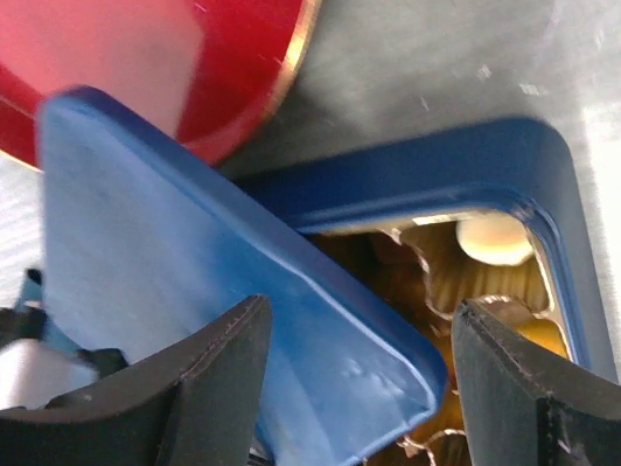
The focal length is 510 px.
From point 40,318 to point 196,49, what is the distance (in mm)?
126

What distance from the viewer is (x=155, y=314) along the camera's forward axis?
237 millimetres

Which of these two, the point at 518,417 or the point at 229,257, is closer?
the point at 518,417

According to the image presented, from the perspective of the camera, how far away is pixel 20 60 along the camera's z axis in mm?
282

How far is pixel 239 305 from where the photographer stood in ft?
0.439

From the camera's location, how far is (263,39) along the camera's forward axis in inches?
8.08

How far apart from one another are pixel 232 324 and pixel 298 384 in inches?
4.12

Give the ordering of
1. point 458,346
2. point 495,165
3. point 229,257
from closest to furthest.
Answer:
1. point 458,346
2. point 495,165
3. point 229,257

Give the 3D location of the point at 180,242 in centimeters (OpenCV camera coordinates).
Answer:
(-4.8, 0.4, 19.5)

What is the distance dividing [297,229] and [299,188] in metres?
0.033

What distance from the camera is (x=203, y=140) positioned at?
25.2cm

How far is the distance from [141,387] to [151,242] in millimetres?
130

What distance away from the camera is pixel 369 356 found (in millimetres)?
177

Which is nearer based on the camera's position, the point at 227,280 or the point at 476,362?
the point at 476,362

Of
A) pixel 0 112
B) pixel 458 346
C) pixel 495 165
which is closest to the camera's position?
pixel 458 346

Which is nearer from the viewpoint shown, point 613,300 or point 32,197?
point 613,300

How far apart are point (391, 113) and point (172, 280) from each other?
0.368 ft

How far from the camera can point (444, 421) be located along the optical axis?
23.8 centimetres

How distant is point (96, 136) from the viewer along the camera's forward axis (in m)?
0.186

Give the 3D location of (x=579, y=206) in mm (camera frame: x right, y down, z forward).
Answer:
(100, -10, 178)

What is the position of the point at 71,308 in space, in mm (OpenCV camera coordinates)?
(-126, 41, 283)

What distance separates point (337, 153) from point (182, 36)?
82 mm

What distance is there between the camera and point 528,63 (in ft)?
0.545
